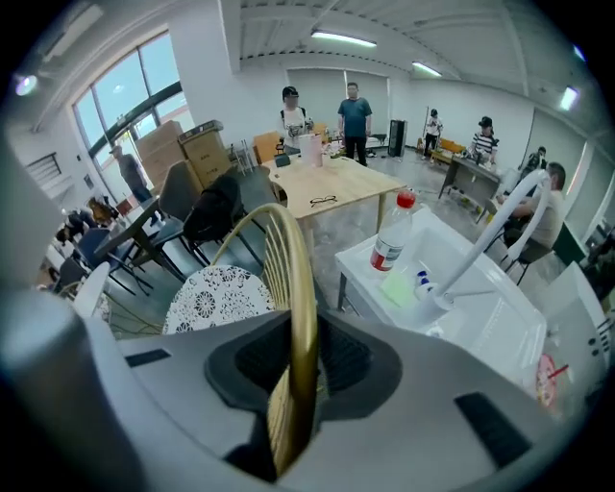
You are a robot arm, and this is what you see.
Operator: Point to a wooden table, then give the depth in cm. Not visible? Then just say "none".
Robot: (332, 193), 82.9 centimeters
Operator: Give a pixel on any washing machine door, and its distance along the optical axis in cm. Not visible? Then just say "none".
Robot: none
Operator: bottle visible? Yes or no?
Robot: Yes.
